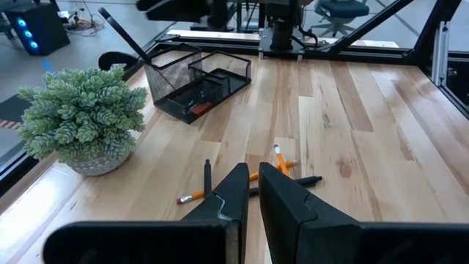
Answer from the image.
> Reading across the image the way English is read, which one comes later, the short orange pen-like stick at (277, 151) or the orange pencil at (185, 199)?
the short orange pen-like stick
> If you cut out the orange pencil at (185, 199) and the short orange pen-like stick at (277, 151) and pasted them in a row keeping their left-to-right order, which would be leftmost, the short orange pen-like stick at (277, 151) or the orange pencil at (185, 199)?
the orange pencil
